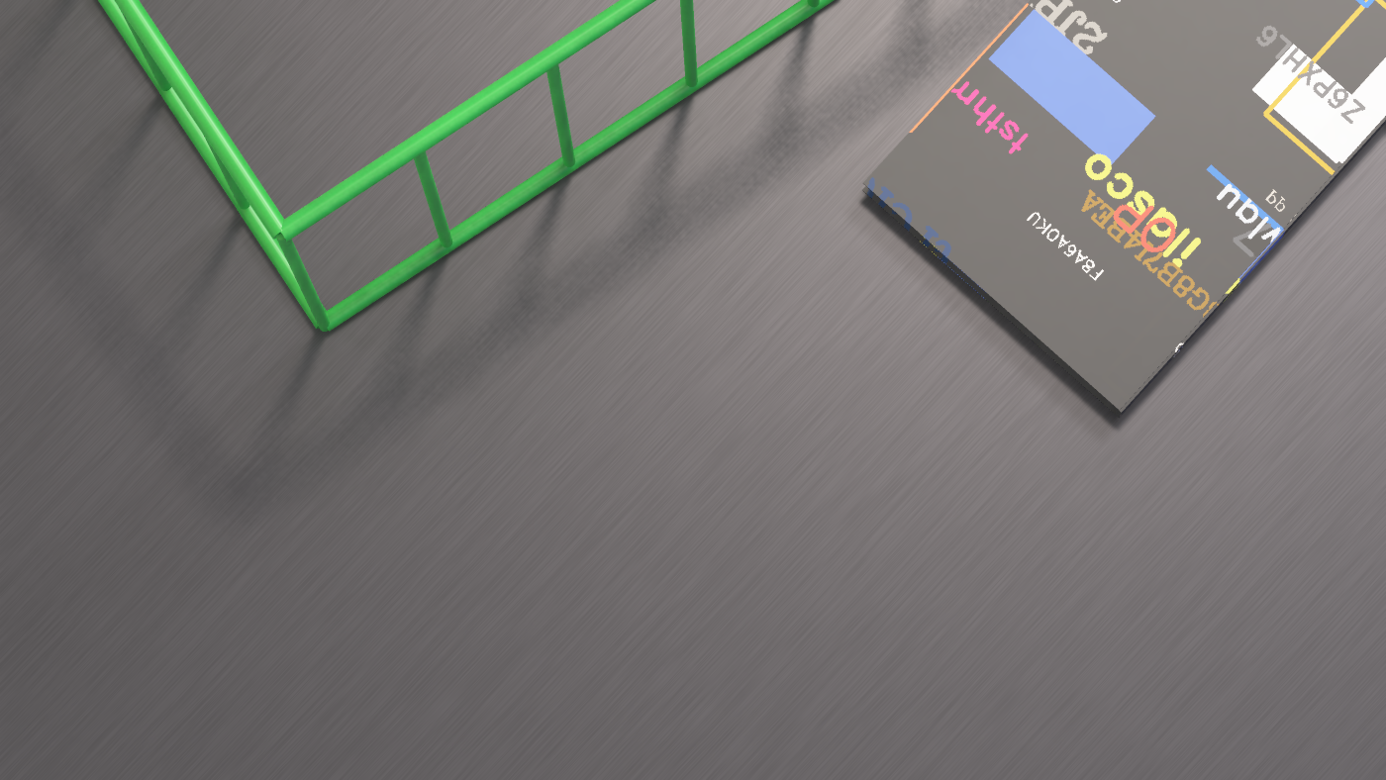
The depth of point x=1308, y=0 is 2.12 metres.
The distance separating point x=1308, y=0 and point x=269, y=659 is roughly 0.43 metres.
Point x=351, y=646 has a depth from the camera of 2.11 metres.
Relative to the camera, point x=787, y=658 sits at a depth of 2.11 metres.
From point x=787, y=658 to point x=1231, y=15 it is 0.27 metres.
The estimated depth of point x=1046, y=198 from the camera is 2.11 metres.
